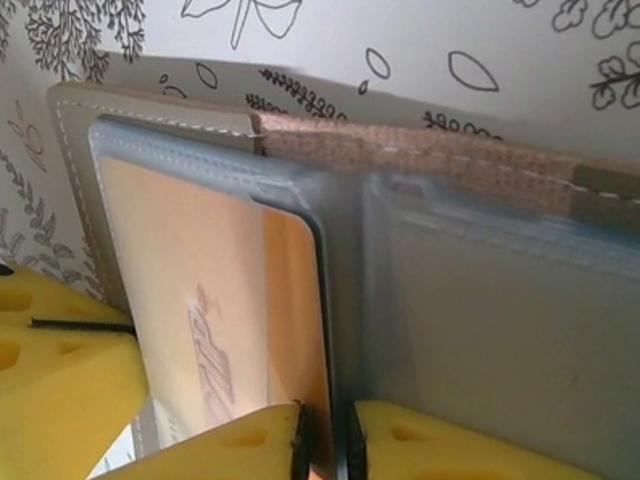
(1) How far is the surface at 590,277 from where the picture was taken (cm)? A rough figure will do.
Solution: 6cm
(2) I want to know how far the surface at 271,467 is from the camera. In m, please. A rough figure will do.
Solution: 0.07m
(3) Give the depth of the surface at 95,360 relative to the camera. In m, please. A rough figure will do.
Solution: 0.12m
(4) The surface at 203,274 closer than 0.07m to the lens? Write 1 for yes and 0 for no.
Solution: 0
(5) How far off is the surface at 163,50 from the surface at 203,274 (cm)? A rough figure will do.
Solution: 4cm
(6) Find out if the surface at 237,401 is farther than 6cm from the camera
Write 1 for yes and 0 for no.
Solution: 1
